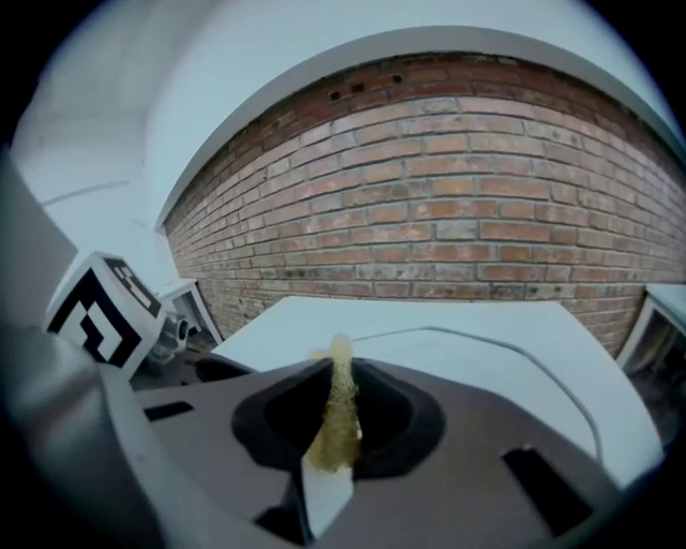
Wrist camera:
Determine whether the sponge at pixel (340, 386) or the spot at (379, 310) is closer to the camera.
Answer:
the sponge at pixel (340, 386)
